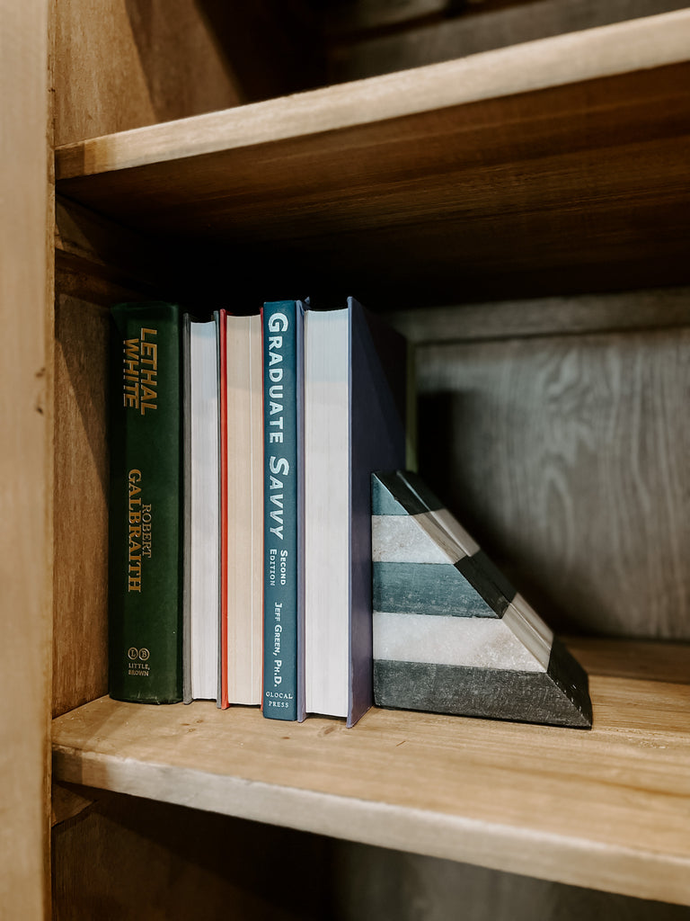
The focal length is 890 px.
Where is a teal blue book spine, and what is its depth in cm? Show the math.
Position in the image: (280, 507)
Edge pixels: (280, 718), (284, 301)
Apparent size = √((284 - 280)² + (718 - 301)²) = 417 px
Actual size ≈ 23.3 cm
Distance = focal length · actual size / apparent size = 890 · 23.3 / 417 = 49.7 cm
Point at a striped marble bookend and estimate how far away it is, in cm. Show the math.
Position in the image: (458, 621)
Edge pixels: (372, 476), (556, 725)
Apparent size = √((556 - 372)² + (725 - 476)²) = 310 px
Actual size ≈ 17.5 cm
Distance = focal length · actual size / apparent size = 890 · 17.5 / 310 = 50.2 cm
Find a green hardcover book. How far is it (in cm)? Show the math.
Position in the image: (145, 504)
Edge pixels: (147, 305), (147, 702)
Apparent size = 702 - 305 = 397 px
Actual size ≈ 23.3 cm
Distance = focal length · actual size / apparent size = 890 · 23.3 / 397 = 52.2 cm
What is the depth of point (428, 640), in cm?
50.3
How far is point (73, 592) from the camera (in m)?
0.509
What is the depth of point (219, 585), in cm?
51.7
